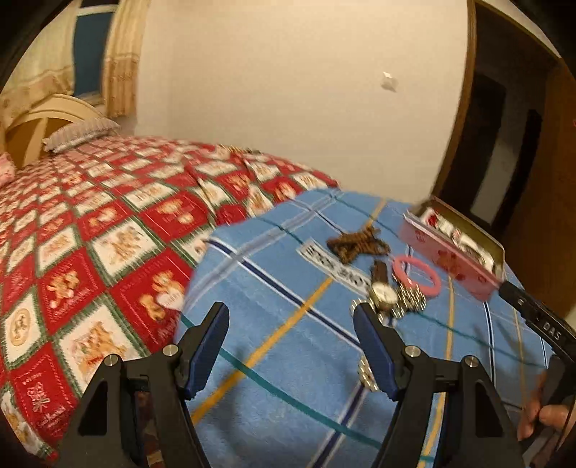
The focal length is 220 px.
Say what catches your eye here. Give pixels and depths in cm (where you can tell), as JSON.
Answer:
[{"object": "gold chain", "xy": [410, 301]}, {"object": "brown beads", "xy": [356, 243], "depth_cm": 26.6}, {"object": "pink ring", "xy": [418, 275]}, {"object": "tin", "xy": [446, 257], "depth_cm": 27.0}, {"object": "red patterned quilt", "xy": [90, 234]}, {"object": "watch", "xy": [383, 293], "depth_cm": 20.9}]

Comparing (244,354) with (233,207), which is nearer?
(244,354)

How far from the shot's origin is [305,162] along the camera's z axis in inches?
56.32

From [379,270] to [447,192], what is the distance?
2904 millimetres

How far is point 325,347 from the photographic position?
0.528 ft

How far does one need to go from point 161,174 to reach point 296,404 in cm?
47.6

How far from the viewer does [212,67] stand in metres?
1.237

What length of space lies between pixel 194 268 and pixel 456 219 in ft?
1.528

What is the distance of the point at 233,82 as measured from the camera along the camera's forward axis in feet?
4.170

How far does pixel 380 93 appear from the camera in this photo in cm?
98.8

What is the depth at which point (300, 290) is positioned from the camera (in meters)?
0.201

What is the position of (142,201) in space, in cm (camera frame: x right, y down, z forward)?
(-23.4, -7.4, 29.0)

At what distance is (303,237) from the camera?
265mm

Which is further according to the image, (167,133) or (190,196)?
(167,133)

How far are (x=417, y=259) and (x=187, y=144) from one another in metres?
0.790

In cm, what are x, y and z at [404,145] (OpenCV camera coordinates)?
(68.7, -62.0, 109.7)

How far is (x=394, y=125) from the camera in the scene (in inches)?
41.73

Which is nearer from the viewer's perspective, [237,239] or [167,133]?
[237,239]
